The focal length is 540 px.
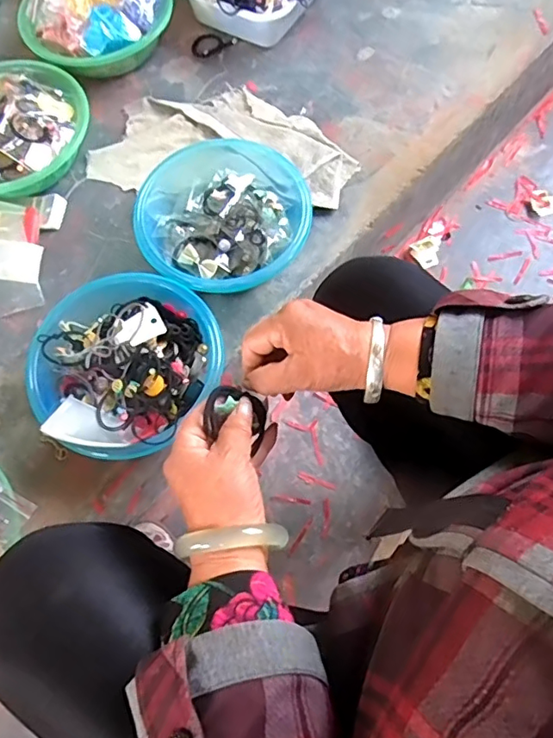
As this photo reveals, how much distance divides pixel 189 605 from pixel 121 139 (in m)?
0.740

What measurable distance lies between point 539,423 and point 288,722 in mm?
236

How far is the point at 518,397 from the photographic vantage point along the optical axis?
0.347 meters

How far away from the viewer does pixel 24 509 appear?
56.5 centimetres

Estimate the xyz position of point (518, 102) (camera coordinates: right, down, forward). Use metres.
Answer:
(0.427, -0.470, 0.947)

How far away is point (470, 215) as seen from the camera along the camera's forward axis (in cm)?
97.9

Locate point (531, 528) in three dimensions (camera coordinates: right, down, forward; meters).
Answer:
(0.107, 0.067, 0.226)

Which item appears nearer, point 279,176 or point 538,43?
point 279,176

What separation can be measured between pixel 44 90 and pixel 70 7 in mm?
150

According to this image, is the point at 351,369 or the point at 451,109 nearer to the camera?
the point at 351,369

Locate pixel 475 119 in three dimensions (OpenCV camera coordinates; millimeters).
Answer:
(309, -386, 833)

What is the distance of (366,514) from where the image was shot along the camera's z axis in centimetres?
80.1

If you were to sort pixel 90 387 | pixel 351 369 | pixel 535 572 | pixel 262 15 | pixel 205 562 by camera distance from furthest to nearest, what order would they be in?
pixel 262 15 > pixel 90 387 > pixel 351 369 > pixel 205 562 > pixel 535 572

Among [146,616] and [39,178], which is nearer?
[146,616]

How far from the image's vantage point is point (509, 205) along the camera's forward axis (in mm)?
986

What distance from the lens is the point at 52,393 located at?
641mm

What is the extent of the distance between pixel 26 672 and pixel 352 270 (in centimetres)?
38.3

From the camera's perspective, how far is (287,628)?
31.3cm

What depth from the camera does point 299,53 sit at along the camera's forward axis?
2.956ft

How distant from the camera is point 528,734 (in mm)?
169

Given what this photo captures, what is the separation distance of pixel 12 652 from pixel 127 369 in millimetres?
355

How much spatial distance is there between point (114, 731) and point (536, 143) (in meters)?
1.134

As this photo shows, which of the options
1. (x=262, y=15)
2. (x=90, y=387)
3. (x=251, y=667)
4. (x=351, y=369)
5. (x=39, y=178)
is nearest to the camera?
(x=251, y=667)
